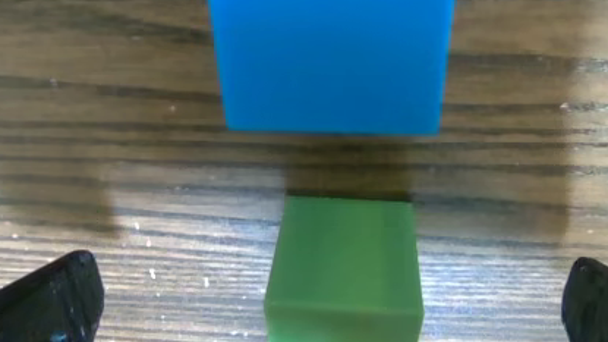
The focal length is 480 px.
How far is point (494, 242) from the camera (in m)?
0.10
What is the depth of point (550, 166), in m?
0.09
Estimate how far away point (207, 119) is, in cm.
9.0
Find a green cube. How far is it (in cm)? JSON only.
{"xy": [346, 291], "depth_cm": 7.9}
